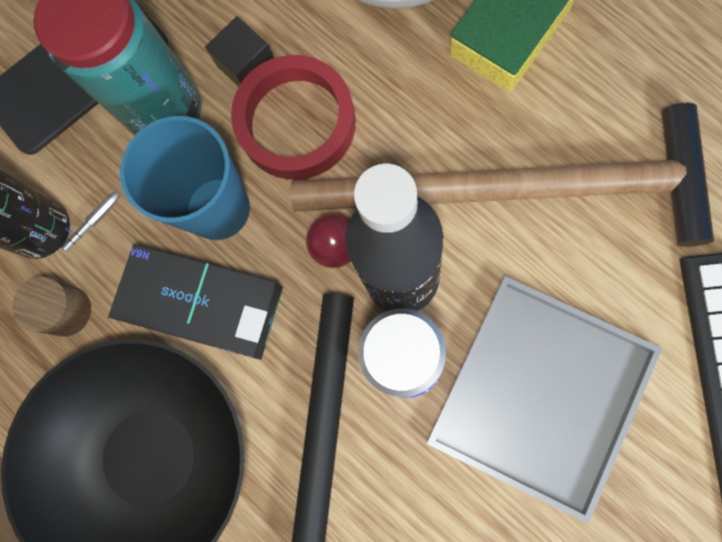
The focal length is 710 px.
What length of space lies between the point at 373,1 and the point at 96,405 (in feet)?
1.255

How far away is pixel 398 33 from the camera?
0.605 m

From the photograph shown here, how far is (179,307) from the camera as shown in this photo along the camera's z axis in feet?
1.797

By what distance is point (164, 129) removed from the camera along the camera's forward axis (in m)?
0.505

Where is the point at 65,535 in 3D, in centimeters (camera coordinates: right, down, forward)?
(-21.5, 19.2, 52.7)

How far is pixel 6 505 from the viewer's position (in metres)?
0.510

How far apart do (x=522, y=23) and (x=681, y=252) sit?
0.725 ft

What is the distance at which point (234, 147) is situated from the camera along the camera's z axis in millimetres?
599

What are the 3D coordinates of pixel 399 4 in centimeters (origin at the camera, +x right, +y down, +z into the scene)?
(3.0, -21.1, 56.0)

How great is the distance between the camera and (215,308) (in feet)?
1.788

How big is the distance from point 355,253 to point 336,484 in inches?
8.37

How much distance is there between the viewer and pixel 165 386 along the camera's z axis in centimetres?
55.6

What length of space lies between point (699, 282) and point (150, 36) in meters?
0.439

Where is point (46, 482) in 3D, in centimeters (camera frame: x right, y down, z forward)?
(-23.3, 15.7, 53.9)

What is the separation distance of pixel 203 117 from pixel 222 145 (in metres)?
0.131

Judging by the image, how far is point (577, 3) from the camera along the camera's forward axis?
59.5 cm

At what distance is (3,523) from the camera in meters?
1.319
